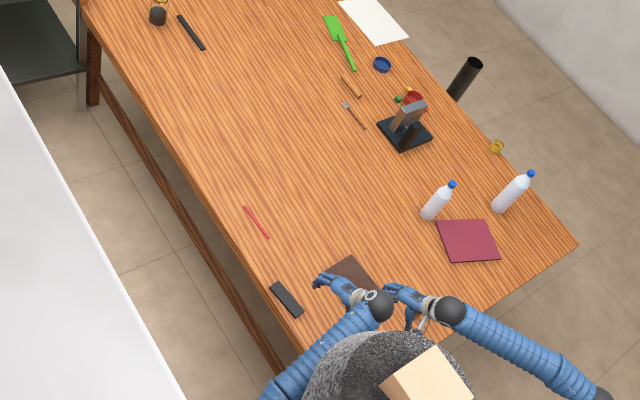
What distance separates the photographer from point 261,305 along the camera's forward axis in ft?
10.287

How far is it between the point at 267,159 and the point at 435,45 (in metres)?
2.747

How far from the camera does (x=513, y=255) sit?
9.343 feet

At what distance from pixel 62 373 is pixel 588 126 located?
5.383m

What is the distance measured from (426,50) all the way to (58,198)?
16.176ft

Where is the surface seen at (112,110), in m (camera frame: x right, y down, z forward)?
(-1.130, -0.487, 3.290)

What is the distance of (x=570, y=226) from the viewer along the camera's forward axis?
13.864ft

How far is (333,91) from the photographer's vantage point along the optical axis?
3091 millimetres

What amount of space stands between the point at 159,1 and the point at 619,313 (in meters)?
3.341

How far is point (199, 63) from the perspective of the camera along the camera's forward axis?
9.519 ft

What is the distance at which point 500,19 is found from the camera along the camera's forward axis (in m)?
5.486

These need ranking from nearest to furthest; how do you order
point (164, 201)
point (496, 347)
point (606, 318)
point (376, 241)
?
1. point (496, 347)
2. point (376, 241)
3. point (164, 201)
4. point (606, 318)

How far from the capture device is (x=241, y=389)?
2858 mm

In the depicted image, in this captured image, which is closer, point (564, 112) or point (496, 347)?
point (496, 347)

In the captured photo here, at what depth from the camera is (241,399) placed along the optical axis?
283.2cm

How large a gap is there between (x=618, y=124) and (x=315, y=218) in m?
3.646

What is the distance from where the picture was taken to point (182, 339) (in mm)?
2903

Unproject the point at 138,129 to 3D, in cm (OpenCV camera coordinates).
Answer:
(-105.6, -41.0, 351.6)

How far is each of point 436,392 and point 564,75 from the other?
482.0 cm

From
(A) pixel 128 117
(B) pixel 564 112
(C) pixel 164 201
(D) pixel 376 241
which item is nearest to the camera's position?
(D) pixel 376 241

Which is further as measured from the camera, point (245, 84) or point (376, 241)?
point (245, 84)

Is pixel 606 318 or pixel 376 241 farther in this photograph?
pixel 606 318

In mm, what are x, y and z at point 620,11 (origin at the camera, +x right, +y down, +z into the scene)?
(2384, -1496, 4795)
